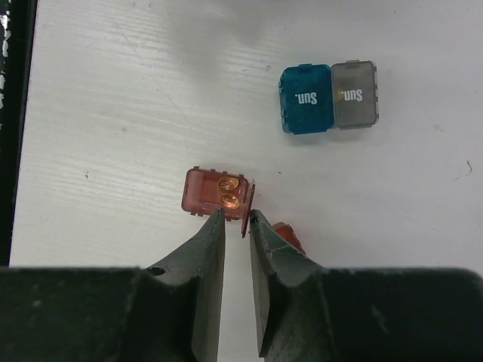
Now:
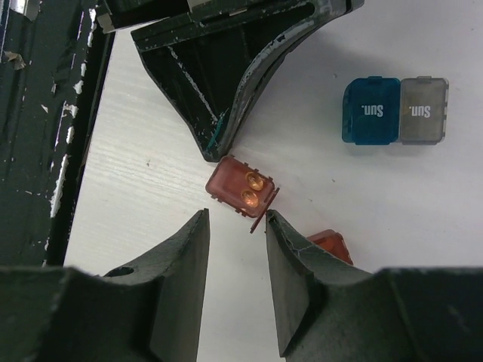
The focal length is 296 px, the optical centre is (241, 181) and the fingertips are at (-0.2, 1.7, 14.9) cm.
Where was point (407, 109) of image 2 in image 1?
[340, 95]
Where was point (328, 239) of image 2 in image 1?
[280, 232]
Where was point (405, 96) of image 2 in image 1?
[336, 81]
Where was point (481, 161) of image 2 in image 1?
[416, 138]
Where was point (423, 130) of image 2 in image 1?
[359, 113]
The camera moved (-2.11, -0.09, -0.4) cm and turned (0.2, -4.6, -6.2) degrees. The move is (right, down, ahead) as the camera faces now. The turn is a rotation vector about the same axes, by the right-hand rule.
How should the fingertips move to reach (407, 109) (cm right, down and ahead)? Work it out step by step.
Match in image 1: (340, 95)
Lens distortion: small
Corrected for the turn = (340, 95) rotated by (-0.2, 4.6, 6.2) degrees = (376, 106)
Shift in x = 376 - 407 = -31 px
Pixels from centre = 376 - 241 = 135 px
Depth = (focal length * move right - pixels from centre * move ahead) / shift = (296 * (-2.11) - 135 * (-0.4)) / (-31) = (-624.56 - (-54)) / (-31) = -570.56 / (-31) = 18.4 cm
Right of the camera ~ 10.5 cm
Down from the camera ~ -4.6 cm
Offset = (right, down, depth) - fingertips = (10.5, -4.6, 18.4) - (-0.2, 1.7, 14.9) = (10.7, -6.3, 3.5) cm
Between the fingers? no
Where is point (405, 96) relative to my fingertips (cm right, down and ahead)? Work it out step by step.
Match in image 1: (336, 81)
Lens distortion: small
Corrected for the turn = (336, 81) rotated by (-0.2, 4.6, 6.2) degrees = (373, 92)
Shift in x = 373 - 405 = -32 px
Pixels from centre = 373 - 241 = 132 px
Depth = (focal length * move right - pixels from centre * move ahead) / shift = (296 * (-2.11) - 132 * (-0.4)) / (-32) = (-624.56 - (-52.8)) / (-32) = -571.76 / (-32) = 17.9 cm
Right of the camera ~ 10.1 cm
Down from the camera ~ -5.3 cm
Offset = (right, down, depth) - fingertips = (10.1, -5.3, 17.9) - (-0.2, 1.7, 14.9) = (10.3, -7.0, 3.0) cm
Between the fingers? no
